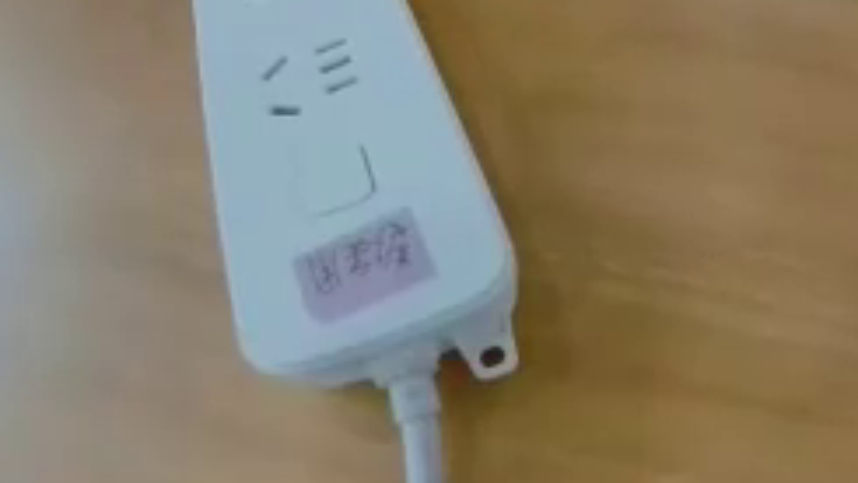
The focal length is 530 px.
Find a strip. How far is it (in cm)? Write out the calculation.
Location: (320, 124)
Edges: (210, 191), (472, 146)
Apparent span = sqrt((472 - 210)**2 + (191 - 146)**2) = 266 px
True span ~ 5.6 cm
Depth = focal length * true span / apparent span = 530 * 5.6 / 266 = 11.2 cm
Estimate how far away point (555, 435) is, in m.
0.104
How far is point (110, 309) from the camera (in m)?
0.139
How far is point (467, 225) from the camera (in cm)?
9.8
